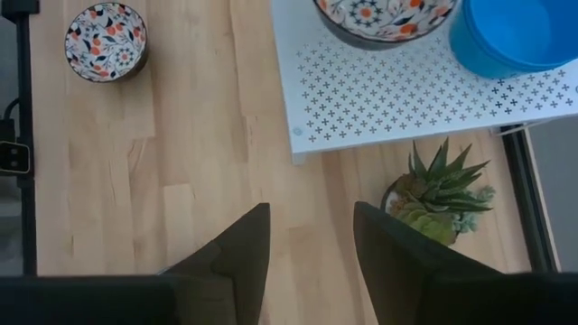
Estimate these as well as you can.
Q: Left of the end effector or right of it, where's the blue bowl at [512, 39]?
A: Right
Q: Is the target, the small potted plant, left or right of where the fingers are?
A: Right
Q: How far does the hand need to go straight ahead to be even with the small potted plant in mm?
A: 210 mm
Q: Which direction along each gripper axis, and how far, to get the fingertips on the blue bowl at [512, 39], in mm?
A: Right by 227 mm, up by 72 mm and forward by 236 mm
